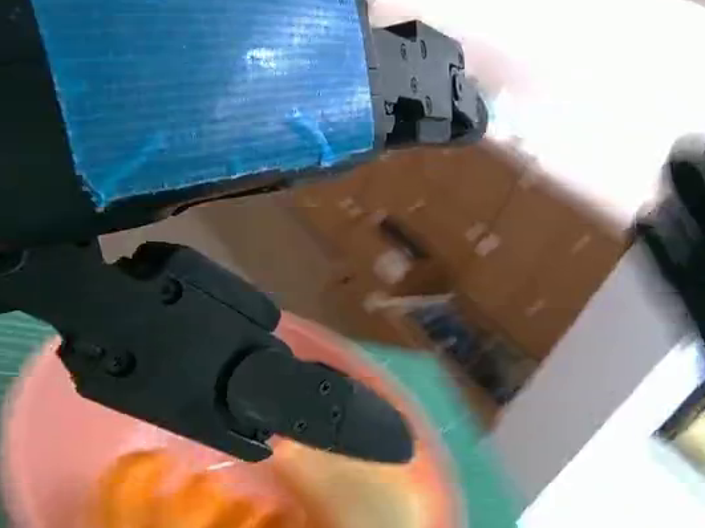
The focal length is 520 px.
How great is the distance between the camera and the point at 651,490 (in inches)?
36.96

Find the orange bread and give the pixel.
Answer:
[169,515]

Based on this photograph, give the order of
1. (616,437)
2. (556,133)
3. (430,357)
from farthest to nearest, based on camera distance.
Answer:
(556,133)
(616,437)
(430,357)

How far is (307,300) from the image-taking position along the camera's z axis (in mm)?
1909

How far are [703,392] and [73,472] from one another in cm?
95.5

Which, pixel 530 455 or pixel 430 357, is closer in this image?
pixel 430 357

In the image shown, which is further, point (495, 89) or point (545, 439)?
point (495, 89)

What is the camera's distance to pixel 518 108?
2.000 metres

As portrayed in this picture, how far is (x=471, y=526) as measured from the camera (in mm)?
371

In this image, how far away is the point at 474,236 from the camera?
6.068 ft

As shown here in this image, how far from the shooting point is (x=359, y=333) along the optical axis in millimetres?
1853

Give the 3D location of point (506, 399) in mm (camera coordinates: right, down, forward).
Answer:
(447, 394, 1494)

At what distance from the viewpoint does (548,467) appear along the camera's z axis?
0.926 meters

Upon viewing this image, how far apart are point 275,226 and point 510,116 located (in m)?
1.109

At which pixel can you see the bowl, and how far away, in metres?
[21,429], 0.186 metres

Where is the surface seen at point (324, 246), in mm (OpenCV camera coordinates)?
(-124, -82, 2365)

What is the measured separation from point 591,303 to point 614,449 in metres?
0.263

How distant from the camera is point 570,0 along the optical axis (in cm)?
184.3

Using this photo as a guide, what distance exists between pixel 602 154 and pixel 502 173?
336 mm
